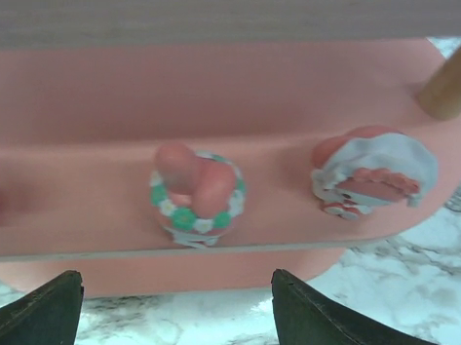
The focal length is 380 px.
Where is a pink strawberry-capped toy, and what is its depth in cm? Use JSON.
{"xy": [370, 167], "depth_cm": 17.0}
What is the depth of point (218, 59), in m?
0.248
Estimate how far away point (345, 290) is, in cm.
40.4
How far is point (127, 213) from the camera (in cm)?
21.6
